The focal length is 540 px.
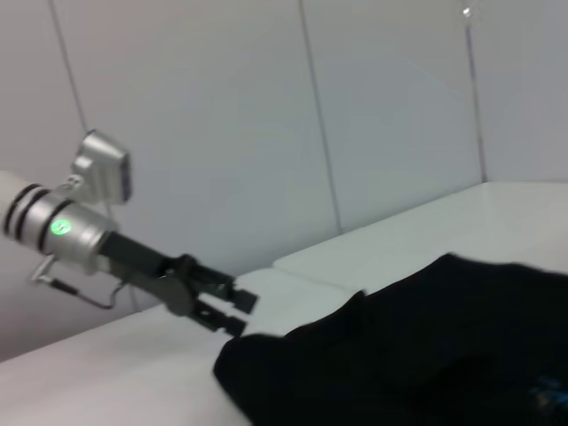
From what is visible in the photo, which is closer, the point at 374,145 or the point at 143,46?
the point at 143,46

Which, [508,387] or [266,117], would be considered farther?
[266,117]

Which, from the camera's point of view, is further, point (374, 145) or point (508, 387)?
point (374, 145)

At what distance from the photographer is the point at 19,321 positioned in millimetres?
772

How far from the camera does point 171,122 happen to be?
852 mm

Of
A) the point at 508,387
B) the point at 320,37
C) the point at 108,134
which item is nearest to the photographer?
the point at 508,387

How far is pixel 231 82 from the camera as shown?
2.932 feet

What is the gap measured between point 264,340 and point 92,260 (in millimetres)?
204

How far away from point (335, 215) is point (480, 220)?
260 millimetres

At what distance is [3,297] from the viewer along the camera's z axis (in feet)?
2.490

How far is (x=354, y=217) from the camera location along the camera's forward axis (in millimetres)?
1054

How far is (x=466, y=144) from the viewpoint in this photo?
1188 millimetres

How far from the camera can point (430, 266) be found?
74.6 cm

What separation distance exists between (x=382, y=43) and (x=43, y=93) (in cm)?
61.7

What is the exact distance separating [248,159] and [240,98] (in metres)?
0.104

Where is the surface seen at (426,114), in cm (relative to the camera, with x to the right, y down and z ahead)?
(28.3, -20.6, 112.0)

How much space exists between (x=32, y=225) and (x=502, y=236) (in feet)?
2.130

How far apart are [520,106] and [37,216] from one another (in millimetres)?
950

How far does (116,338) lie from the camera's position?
72.3 centimetres

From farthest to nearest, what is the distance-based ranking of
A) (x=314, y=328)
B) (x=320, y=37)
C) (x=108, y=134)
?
(x=320, y=37), (x=108, y=134), (x=314, y=328)

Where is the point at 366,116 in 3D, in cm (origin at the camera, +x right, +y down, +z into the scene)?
(15.0, -18.9, 104.4)

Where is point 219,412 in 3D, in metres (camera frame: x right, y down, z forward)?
(-0.063, 0.179, 0.489)

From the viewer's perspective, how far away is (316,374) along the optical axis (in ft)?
1.676
